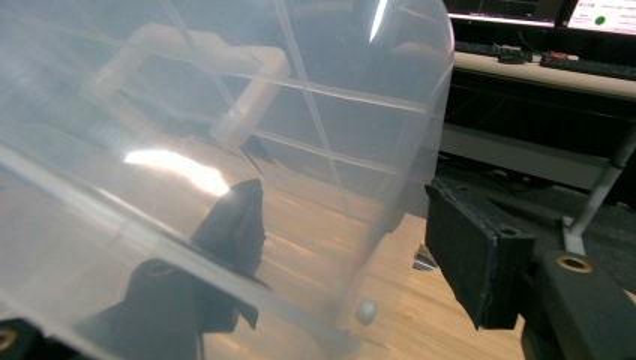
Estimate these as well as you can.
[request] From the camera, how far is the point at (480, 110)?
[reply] 1.74 meters
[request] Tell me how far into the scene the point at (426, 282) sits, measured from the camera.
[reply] 0.37 meters
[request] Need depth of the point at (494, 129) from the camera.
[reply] 1.79 meters
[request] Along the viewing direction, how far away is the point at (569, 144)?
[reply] 1.71 meters
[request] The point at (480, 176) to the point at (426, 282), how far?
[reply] 1.77 meters
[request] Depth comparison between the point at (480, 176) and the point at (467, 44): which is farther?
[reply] the point at (480, 176)
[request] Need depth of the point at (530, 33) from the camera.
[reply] 1.33 meters
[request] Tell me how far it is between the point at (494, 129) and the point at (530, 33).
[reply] 0.58 meters
